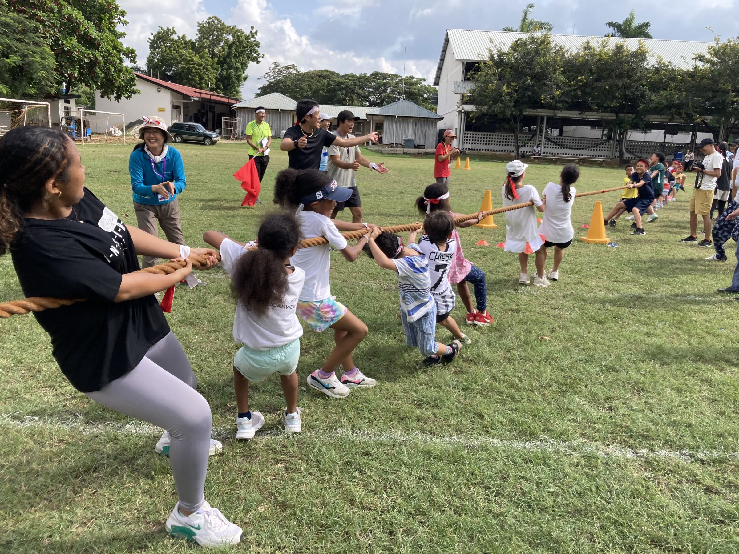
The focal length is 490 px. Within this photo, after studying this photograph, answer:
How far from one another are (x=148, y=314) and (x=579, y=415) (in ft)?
9.89

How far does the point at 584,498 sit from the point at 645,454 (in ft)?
2.32

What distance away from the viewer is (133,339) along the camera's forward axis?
208 centimetres

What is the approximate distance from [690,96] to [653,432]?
36.6 m

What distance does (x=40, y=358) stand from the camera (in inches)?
160

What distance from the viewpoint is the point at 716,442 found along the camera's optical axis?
3.27 m

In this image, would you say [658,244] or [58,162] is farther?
[658,244]

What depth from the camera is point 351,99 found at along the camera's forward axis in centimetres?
6469

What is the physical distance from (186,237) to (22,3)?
986 inches

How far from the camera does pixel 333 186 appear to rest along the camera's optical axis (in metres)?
3.43

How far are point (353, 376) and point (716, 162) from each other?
8706 mm

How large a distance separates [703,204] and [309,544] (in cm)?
1003

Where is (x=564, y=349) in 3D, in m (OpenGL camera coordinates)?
(1.87, -0.70, -4.68)

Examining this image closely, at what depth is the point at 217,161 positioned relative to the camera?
2138cm

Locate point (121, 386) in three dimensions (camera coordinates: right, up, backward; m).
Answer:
(-1.04, -0.46, -2.04)

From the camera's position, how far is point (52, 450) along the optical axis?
9.90 ft

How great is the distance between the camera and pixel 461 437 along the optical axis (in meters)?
3.29

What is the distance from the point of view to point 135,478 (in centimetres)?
281

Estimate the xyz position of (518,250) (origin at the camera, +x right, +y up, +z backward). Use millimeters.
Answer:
(1952, 340, -6375)

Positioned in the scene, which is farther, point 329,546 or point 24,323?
point 24,323

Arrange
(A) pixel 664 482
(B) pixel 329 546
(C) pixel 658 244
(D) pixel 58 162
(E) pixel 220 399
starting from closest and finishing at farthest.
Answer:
(D) pixel 58 162
(B) pixel 329 546
(A) pixel 664 482
(E) pixel 220 399
(C) pixel 658 244

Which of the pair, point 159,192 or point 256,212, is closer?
point 159,192

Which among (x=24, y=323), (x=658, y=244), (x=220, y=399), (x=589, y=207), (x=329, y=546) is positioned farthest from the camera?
(x=589, y=207)
